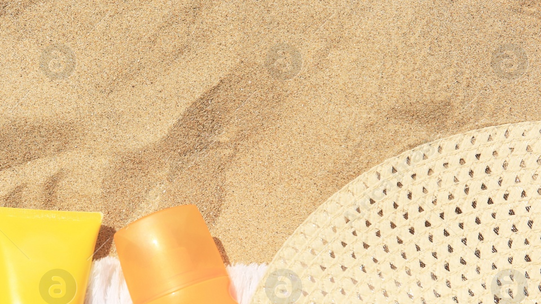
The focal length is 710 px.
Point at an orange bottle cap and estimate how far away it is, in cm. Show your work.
Pixel: (166, 253)
Endpoints: (121, 269), (211, 238)
Apparent size = √((211 - 121)² + (269 - 238)²) = 95 px
Physical size ≈ 5.3 cm
Depth = focal length × physical size / apparent size = 710 × 5.3 / 95 = 39.6 cm
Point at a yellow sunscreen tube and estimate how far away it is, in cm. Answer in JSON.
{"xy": [38, 282], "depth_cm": 41.3}
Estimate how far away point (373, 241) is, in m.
0.346
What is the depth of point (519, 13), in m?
0.454
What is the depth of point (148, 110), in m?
0.452
